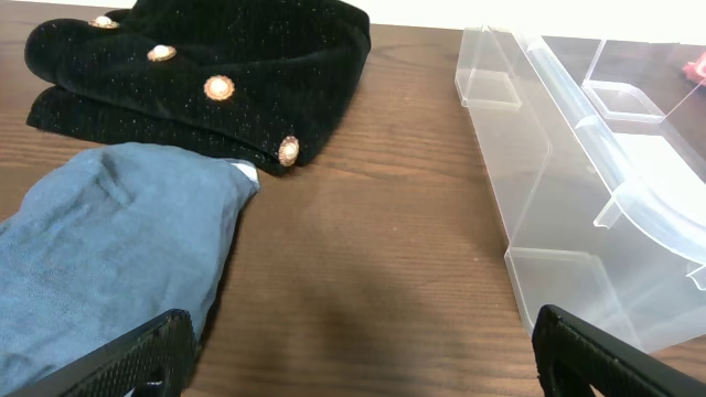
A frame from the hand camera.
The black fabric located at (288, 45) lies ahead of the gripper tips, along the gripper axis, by 13.0 inches.
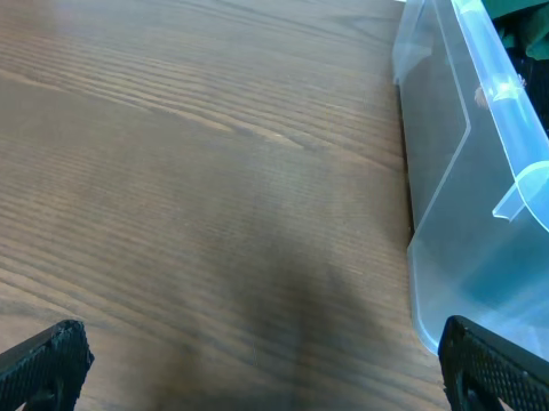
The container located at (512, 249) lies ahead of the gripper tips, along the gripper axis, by 1.8 inches.
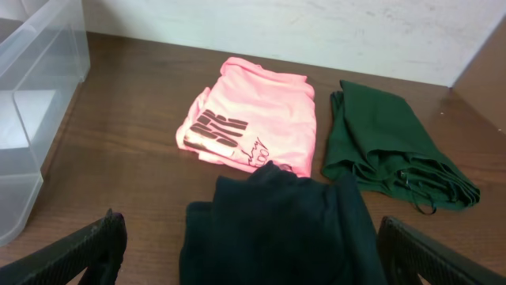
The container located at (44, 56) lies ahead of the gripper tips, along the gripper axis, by 8.1 inches.
